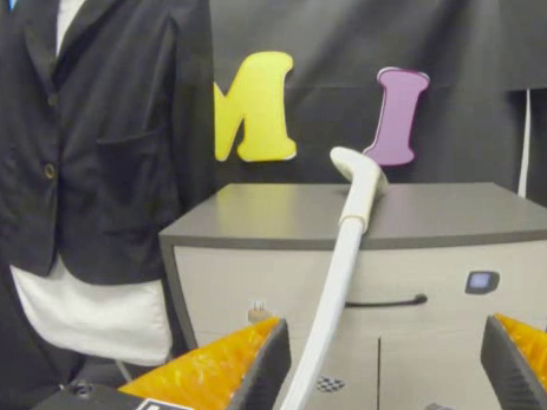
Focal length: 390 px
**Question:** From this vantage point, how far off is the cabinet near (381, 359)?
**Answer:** 48.2 centimeters

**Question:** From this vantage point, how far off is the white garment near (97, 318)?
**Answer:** 54.5 centimeters

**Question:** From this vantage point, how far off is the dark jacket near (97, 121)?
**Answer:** 50.8 centimeters

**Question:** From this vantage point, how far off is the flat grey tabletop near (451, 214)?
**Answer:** 48.3 centimeters

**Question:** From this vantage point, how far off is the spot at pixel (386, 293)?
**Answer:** 43.7 centimeters

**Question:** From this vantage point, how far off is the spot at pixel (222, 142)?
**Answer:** 95.5 centimeters

